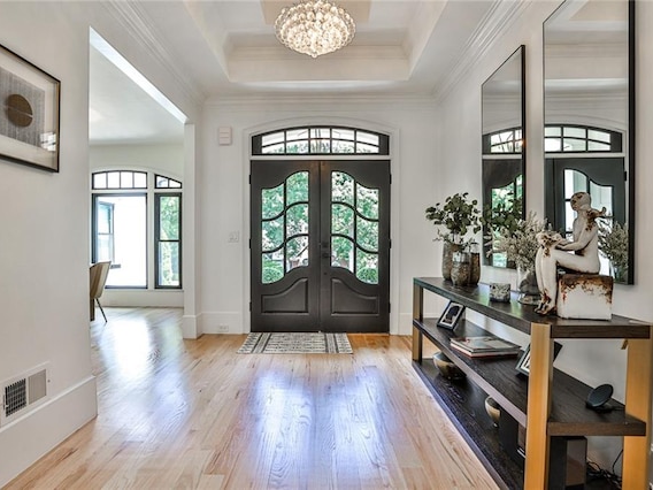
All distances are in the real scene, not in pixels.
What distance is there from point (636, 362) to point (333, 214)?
11.3 feet

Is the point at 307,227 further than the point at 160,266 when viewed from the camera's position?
No

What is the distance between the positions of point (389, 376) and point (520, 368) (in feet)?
4.35

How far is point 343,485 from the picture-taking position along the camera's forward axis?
180cm

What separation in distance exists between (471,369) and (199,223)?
3.38m

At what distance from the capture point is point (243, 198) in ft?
15.4

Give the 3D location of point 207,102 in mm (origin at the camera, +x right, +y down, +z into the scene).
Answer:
(-1360, -1617, 4640)

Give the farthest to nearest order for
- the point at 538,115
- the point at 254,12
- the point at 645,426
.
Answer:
the point at 254,12, the point at 538,115, the point at 645,426

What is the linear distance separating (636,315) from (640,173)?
0.58 m

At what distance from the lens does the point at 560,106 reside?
2.20 metres

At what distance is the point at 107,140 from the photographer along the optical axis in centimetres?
649

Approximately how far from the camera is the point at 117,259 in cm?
694

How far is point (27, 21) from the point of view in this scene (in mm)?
1918

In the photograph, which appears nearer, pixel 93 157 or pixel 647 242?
pixel 647 242

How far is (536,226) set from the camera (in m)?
2.09

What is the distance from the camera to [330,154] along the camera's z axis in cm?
470

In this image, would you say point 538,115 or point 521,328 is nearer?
point 521,328

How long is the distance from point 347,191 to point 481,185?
172cm

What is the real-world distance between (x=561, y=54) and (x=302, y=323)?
11.6 ft

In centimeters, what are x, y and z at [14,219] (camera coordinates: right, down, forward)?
(-143, -12, 183)

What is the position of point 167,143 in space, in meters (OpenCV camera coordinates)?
(-2.61, -1.67, 6.65)

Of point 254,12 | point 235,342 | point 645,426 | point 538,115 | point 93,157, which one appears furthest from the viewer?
point 93,157

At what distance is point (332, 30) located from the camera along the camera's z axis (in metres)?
3.08
